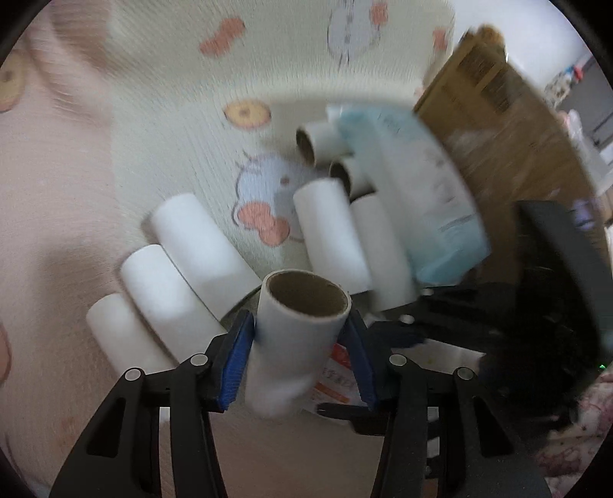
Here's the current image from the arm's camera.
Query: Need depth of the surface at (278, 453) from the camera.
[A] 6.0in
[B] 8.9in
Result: A
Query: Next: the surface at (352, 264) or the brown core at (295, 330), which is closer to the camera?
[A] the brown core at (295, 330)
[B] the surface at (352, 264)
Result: A
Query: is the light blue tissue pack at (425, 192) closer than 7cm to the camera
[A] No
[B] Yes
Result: A
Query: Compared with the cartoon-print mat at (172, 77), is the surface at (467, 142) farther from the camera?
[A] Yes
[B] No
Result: B
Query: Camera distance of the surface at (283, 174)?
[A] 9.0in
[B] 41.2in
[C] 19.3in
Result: A
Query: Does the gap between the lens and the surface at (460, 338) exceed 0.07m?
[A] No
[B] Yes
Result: B
